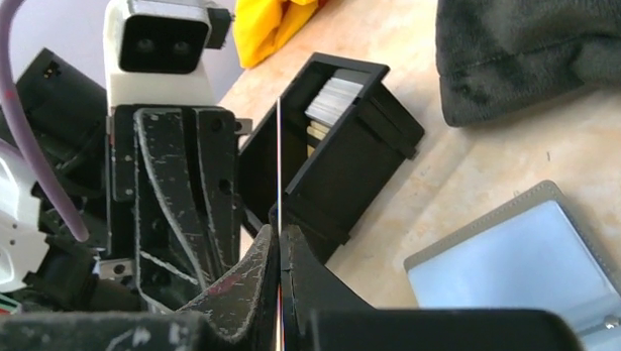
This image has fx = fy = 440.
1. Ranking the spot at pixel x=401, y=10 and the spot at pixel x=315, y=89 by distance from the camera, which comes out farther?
The spot at pixel x=401, y=10 is deeper.
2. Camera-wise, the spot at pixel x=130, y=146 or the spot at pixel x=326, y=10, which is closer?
That would be the spot at pixel x=130, y=146.
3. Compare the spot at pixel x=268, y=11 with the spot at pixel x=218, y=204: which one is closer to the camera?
I'd say the spot at pixel x=218, y=204.
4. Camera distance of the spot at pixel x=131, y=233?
Somewhere near 241mm.
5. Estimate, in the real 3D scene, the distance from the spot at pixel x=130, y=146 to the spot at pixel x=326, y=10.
The distance is about 516mm.
